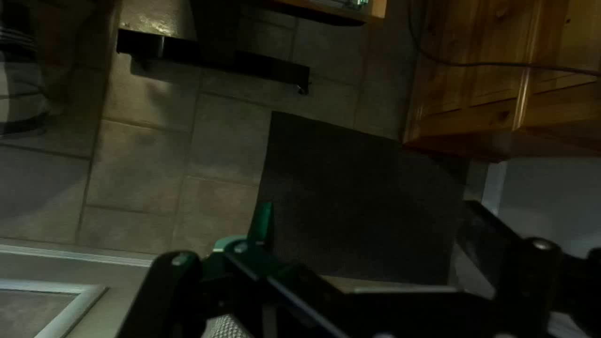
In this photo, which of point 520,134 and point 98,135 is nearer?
point 520,134

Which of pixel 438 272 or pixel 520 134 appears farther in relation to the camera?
pixel 438 272

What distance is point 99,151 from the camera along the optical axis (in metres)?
1.189

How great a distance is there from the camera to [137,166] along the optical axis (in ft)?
3.986

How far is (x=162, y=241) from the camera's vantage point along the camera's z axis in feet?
4.063

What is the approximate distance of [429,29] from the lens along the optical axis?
54.55 inches

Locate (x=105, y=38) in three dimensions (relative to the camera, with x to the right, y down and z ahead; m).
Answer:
(-0.674, -0.454, 1.182)

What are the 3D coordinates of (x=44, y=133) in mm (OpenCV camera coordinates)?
(-787, -113, 1052)

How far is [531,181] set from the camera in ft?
3.908

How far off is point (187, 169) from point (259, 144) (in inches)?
10.97

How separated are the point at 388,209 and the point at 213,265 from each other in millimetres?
1364

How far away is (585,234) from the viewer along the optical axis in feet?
3.196

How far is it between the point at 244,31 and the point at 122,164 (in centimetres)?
65.1

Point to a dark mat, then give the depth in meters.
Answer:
(352, 202), 1.383 meters

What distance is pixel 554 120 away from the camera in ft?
2.641

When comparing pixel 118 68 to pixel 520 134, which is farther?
pixel 118 68

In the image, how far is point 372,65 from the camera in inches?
54.91

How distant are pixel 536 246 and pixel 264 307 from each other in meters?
0.094
